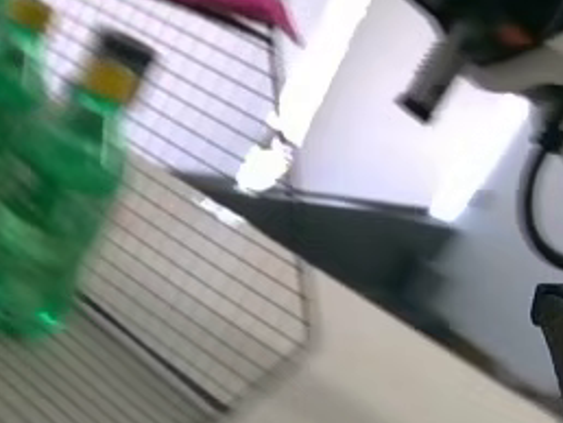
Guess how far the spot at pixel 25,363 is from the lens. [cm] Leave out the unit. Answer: 44.7
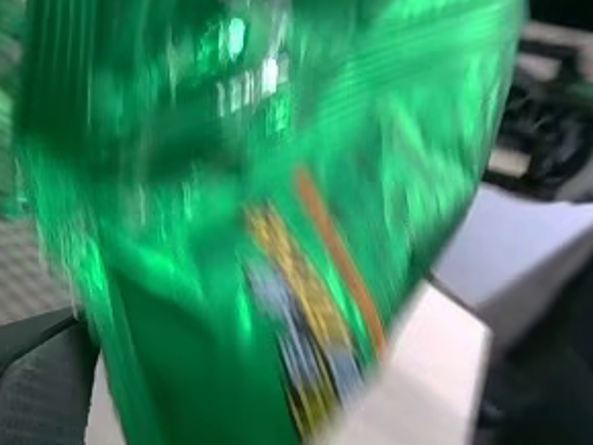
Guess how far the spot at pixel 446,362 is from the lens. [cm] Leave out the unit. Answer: 69.3
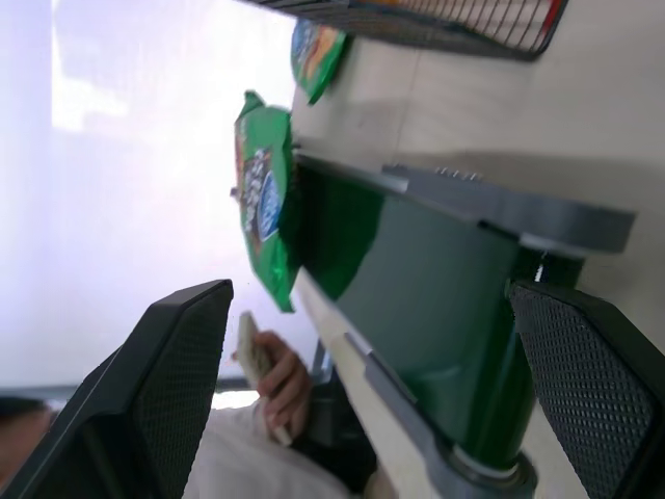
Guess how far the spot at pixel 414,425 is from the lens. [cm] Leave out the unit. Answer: 15.9
